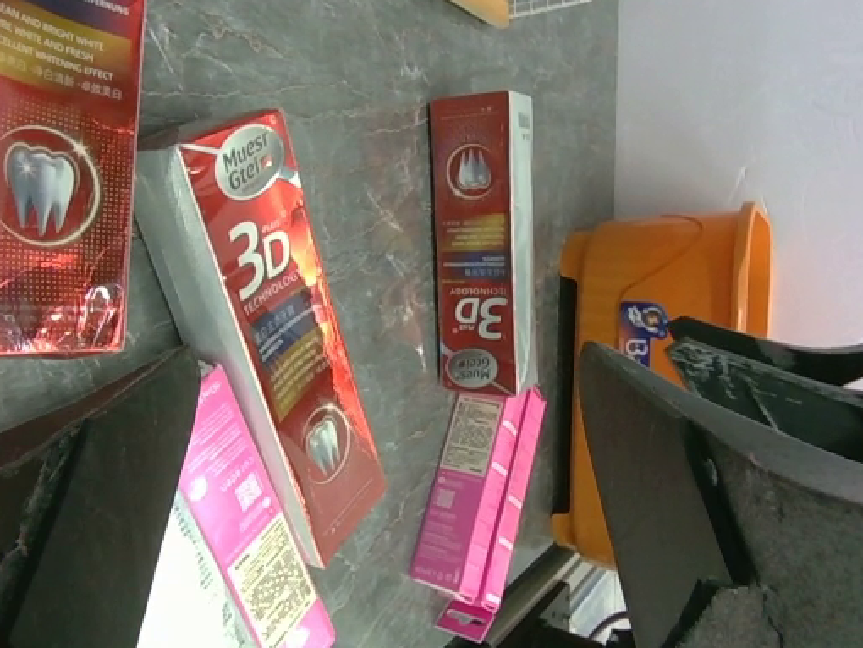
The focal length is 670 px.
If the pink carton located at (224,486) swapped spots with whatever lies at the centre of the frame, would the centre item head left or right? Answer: left
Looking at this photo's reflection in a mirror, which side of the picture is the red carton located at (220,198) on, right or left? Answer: right
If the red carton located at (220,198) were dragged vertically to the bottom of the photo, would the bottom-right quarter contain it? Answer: no
